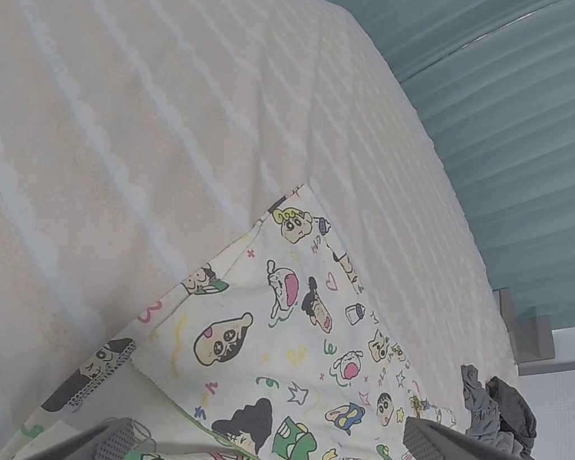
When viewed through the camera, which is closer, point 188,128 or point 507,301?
point 188,128

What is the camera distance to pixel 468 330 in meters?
0.721

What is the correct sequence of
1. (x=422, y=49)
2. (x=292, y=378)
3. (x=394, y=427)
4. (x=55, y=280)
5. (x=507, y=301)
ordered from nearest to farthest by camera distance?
(x=55, y=280) → (x=292, y=378) → (x=394, y=427) → (x=422, y=49) → (x=507, y=301)

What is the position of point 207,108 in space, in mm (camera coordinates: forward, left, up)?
(293, 82, 130)

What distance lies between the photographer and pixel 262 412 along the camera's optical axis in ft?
0.653

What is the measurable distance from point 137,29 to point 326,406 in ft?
1.462

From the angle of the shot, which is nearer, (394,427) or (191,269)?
(191,269)

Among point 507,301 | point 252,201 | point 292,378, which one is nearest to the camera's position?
point 292,378

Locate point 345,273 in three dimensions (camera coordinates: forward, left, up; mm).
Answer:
(356, -72, -53)

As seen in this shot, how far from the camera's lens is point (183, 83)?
28.4cm

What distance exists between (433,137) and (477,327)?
93.0 cm

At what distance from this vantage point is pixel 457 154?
4.295 feet

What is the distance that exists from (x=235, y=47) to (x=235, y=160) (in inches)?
8.13

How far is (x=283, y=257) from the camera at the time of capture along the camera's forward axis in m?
0.272

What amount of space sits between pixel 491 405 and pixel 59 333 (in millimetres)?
972

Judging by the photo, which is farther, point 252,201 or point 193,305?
point 252,201

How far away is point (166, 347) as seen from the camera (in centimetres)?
17.1

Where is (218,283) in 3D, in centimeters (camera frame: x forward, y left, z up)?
(22.1, 5.4, -4.1)

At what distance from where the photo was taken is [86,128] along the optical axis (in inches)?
7.69

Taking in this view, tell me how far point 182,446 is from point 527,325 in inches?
83.05

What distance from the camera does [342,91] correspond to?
577 millimetres

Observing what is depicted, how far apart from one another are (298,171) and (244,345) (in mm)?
226

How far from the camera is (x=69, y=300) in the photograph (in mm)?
147
